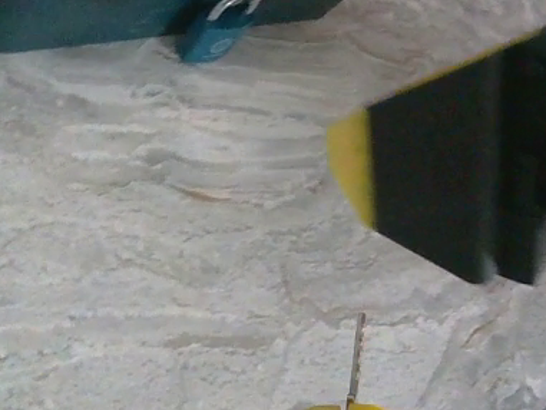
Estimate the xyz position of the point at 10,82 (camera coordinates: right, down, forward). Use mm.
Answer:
(-87, -41, 196)

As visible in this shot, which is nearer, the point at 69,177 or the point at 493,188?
the point at 493,188

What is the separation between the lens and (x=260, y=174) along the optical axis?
0.244 m

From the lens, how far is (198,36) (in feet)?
0.725

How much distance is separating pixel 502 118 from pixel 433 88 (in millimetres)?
17

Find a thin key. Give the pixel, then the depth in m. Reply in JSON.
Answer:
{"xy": [356, 363], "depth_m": 0.242}

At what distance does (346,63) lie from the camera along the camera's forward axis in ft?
0.949

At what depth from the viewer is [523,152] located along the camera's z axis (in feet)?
0.404

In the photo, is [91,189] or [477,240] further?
[91,189]

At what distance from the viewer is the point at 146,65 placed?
22.6cm

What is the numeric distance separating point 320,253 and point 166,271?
0.073 metres

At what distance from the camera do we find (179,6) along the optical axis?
0.209 m

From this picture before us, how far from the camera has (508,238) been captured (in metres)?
0.131

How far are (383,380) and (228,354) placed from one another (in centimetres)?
8.2

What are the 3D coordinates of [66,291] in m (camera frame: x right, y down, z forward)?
(-0.067, 0.029, 0.189)

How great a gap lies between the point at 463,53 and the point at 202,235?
225 mm

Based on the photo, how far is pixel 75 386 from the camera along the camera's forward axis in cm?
18.4

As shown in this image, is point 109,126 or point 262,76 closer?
point 109,126
